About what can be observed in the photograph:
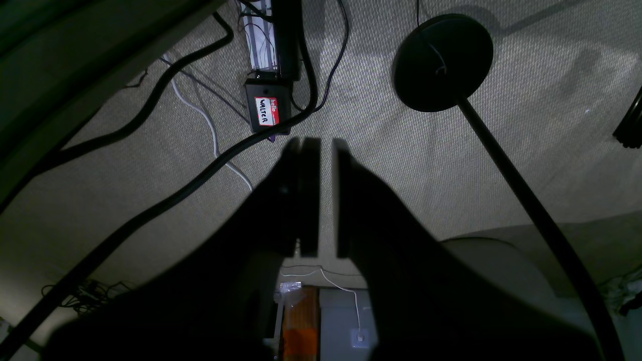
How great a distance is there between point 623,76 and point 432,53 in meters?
0.430

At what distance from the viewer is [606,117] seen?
2.115 feet

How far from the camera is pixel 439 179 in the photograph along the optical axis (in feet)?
2.600

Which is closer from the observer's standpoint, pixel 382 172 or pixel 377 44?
pixel 377 44

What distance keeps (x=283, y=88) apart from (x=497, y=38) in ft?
1.413

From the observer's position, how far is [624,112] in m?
0.633

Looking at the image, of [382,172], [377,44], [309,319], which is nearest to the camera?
[377,44]

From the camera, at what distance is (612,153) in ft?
2.336

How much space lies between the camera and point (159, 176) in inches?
32.16

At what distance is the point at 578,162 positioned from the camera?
73.6cm

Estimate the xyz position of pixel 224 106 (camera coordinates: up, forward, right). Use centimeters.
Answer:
(17.6, 65.2, -23.0)

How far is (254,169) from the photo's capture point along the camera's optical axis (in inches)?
30.59

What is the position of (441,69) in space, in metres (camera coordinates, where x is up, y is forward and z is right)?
(0.229, 0.563, 0.246)

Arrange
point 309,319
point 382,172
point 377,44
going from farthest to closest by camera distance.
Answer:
point 309,319
point 382,172
point 377,44

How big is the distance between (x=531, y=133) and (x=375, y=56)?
0.448 m

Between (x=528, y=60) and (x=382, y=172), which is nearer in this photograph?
(x=528, y=60)

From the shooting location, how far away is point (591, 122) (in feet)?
2.146

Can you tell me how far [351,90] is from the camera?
0.617 meters

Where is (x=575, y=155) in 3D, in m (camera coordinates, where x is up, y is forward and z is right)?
(0.067, 0.723, 0.674)

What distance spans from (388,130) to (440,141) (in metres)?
0.140

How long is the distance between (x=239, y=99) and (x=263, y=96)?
0.106 metres

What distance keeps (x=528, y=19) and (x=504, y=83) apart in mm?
126

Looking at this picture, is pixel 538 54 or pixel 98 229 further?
pixel 98 229
